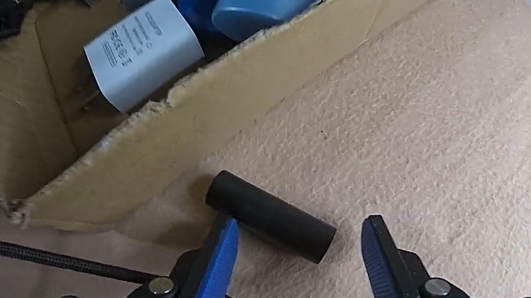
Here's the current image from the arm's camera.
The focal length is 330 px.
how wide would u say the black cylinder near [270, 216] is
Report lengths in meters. Close to 0.017 m.
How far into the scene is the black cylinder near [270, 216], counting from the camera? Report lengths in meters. Roughly 0.123 m.
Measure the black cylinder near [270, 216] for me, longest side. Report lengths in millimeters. It's about 52 mm long.
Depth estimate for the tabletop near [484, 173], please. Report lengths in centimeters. That's 14.3 cm.
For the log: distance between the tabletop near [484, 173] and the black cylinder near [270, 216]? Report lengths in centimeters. Just about 10.5 cm.
